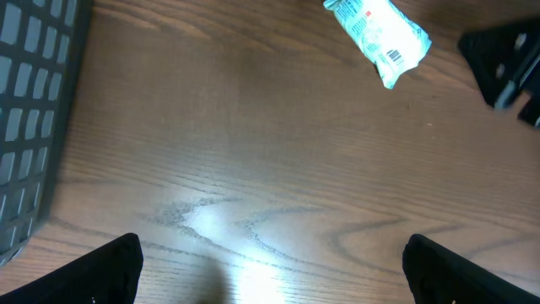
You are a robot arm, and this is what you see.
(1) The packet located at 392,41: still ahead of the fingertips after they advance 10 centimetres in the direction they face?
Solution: yes
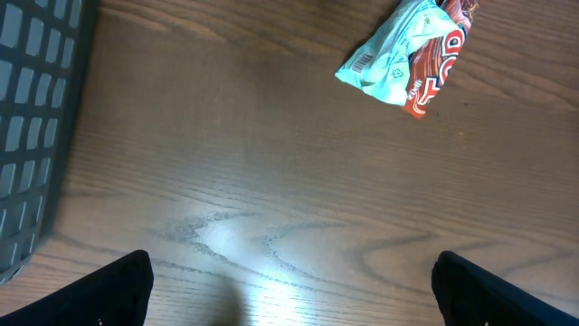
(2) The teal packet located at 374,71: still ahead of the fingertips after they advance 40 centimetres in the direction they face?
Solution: no
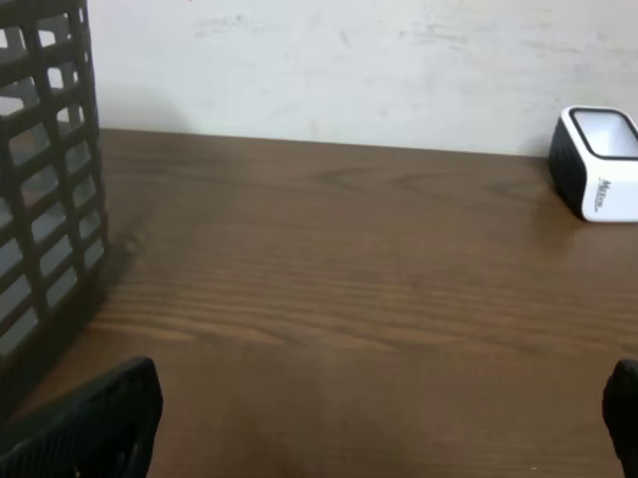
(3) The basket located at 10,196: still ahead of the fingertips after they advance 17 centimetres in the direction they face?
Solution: no
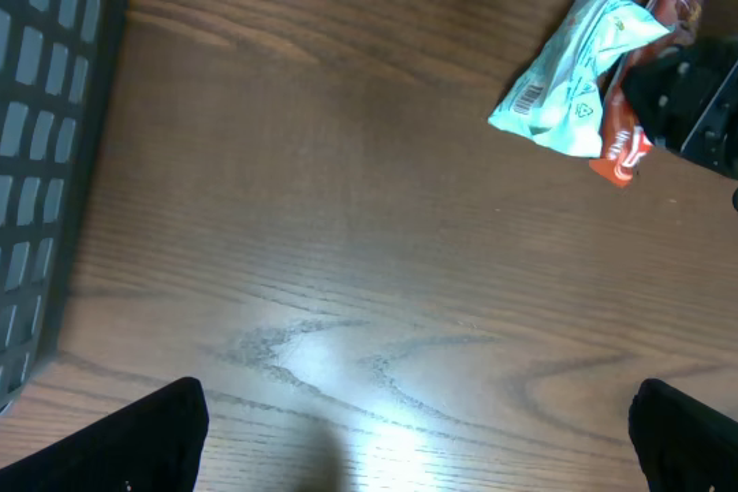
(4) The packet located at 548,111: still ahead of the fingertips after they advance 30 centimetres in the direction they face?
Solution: no
